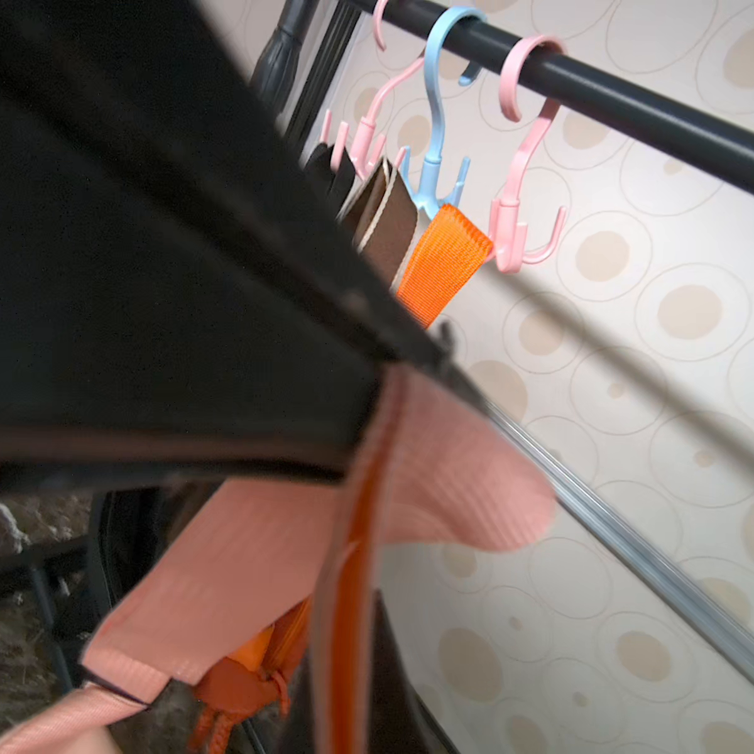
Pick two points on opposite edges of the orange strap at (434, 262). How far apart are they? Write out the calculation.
Actual size ≈ 3.6 cm
Endpoints: (416, 247), (462, 286)
Size in pixels = √((462 - 416)² + (286 - 247)²) = 60 px
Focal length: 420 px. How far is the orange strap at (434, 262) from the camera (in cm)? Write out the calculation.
Distance = focal length × actual size / size in pixels = 420 × 3.6 / 60 = 25.2 cm
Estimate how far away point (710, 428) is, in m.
0.478
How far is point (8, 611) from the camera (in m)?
0.491
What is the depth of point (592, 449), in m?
0.549
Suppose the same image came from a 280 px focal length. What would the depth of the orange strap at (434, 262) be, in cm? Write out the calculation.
Distance = focal length × actual size / size in pixels = 280 × 3.6 / 60 = 16.8 cm
